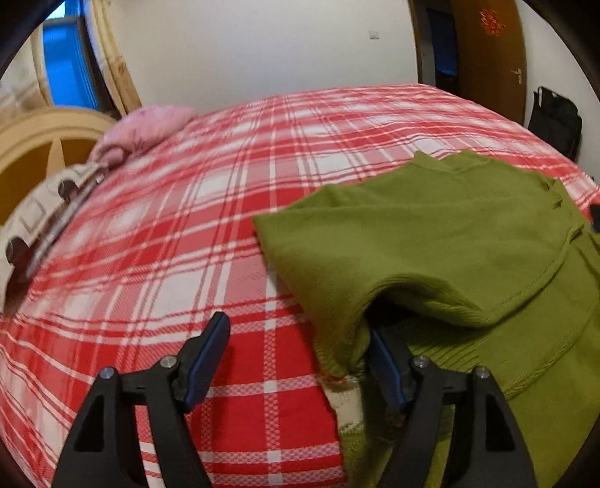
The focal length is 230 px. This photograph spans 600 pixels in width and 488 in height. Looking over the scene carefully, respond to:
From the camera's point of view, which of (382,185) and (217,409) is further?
(382,185)

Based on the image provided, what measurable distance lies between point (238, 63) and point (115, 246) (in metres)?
1.727

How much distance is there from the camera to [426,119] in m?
0.373

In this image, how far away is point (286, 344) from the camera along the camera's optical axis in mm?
127

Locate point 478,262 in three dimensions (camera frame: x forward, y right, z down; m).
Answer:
(0.127, 0.136, 0.005)

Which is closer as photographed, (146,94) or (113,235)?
(113,235)

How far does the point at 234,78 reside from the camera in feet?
4.264

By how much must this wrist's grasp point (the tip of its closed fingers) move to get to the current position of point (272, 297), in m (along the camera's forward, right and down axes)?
(0.022, -0.014, -0.007)

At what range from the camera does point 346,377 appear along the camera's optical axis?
99 millimetres

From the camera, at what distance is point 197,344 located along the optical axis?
8.7 cm

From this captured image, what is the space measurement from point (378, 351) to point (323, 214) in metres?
0.121

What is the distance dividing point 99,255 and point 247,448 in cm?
31.3

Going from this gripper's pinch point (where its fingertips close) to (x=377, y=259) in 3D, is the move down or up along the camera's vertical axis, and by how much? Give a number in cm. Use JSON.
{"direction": "up", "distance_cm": 3.3}

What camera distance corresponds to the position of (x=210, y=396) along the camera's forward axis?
0.108 metres

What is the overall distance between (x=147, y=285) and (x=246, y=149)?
28.7 centimetres

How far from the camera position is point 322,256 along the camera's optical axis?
126 mm

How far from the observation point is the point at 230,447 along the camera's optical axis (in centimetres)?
8.6

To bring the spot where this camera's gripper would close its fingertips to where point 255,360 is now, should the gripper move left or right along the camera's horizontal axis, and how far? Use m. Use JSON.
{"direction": "left", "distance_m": 0.021}

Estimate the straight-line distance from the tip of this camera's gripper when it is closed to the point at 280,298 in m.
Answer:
0.023

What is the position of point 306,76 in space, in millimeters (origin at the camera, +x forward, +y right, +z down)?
(1417, 103, -1427)

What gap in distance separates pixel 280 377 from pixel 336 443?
0.160 feet

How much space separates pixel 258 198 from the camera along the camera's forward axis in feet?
0.800

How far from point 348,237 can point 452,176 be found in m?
0.172

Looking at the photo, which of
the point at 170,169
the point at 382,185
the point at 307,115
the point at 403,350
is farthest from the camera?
the point at 307,115

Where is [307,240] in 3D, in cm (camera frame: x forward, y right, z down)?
(15.5, 0.9, -1.0)

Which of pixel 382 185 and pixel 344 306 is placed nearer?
pixel 344 306

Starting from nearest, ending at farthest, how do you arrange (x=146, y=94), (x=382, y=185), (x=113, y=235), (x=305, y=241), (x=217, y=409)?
(x=217, y=409) → (x=305, y=241) → (x=382, y=185) → (x=113, y=235) → (x=146, y=94)
